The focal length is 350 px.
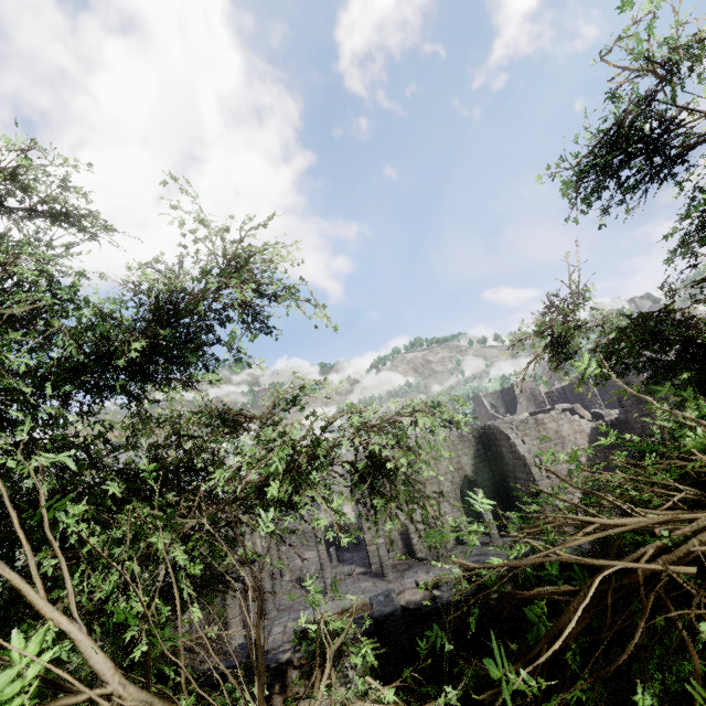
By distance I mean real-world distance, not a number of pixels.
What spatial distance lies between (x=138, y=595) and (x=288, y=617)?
23034 mm

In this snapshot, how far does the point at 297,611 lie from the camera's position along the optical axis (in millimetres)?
19672

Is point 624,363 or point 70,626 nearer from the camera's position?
point 70,626

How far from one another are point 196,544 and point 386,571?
20.8 metres

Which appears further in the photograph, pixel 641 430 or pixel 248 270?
pixel 641 430

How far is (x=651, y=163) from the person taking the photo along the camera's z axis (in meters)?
3.52

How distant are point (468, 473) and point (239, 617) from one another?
56.7 feet

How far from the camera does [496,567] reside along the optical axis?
1131 mm

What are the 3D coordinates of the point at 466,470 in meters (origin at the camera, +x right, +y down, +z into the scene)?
(8.22, 8.54, 25.67)

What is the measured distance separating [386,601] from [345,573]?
66.8 feet

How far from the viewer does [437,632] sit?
1.50m

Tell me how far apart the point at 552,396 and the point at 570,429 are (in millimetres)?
12365

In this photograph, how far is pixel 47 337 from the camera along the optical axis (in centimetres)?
313

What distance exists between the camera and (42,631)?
951mm

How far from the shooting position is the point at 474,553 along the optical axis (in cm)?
2141

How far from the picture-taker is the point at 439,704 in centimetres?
121

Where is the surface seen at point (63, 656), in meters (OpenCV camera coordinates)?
(-1.93, 2.02, 2.35)

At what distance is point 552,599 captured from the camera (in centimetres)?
111

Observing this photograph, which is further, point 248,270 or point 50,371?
point 248,270

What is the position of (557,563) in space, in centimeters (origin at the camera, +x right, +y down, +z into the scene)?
(66, 68, 114)

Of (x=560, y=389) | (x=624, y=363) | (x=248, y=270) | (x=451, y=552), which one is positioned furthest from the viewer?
(x=560, y=389)

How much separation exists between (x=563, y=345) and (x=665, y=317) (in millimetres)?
2294

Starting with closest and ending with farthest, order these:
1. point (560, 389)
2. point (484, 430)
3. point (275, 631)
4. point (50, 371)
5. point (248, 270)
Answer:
point (50, 371)
point (248, 270)
point (275, 631)
point (484, 430)
point (560, 389)
